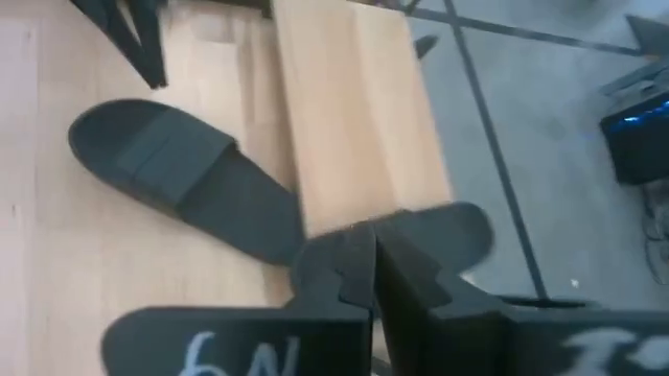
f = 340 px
true width of the strap seen at (170, 155): 79 millimeters
